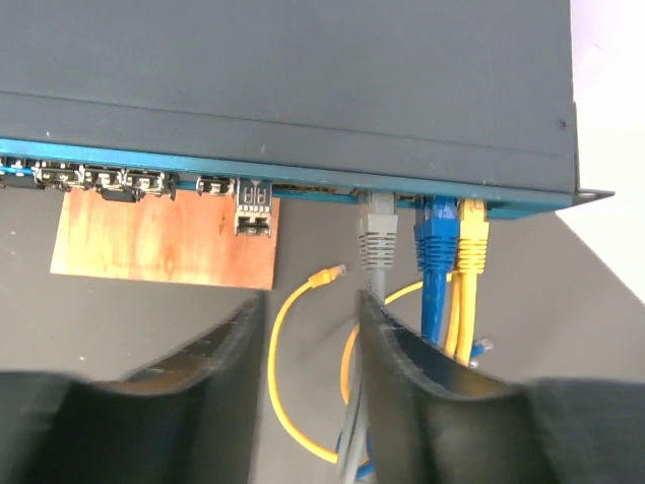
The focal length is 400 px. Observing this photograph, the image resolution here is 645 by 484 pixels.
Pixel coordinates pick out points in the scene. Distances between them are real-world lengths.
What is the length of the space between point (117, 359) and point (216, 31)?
359 millimetres

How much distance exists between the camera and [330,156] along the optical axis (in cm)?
15.1

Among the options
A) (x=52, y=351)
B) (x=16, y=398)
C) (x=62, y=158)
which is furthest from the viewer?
(x=52, y=351)

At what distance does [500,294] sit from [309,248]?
0.23 metres

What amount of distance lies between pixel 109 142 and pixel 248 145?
48mm

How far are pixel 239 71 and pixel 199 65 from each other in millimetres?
14

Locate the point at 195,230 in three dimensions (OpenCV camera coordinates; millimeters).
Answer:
(-134, -12, 420)

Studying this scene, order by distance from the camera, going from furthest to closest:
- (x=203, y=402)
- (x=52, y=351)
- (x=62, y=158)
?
(x=52, y=351), (x=62, y=158), (x=203, y=402)

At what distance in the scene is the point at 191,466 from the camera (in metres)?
0.06

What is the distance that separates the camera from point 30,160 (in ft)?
0.47

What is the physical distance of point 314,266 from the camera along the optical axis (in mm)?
440

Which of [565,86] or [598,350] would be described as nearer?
[565,86]

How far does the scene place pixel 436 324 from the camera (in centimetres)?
17.2

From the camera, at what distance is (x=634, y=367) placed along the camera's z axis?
47.6 centimetres

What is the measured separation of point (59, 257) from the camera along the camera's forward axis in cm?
39.9

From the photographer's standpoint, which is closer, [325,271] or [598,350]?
[325,271]

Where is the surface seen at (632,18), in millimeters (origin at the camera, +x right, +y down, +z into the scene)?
(236, -170, 302)

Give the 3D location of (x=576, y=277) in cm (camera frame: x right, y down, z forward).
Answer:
(31.3, 4.3, 48.6)

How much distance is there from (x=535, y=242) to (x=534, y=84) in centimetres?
36.4

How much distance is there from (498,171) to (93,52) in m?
0.16

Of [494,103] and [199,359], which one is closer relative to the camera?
[199,359]

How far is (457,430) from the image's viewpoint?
49 mm

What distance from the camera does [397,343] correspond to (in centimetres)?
9.3
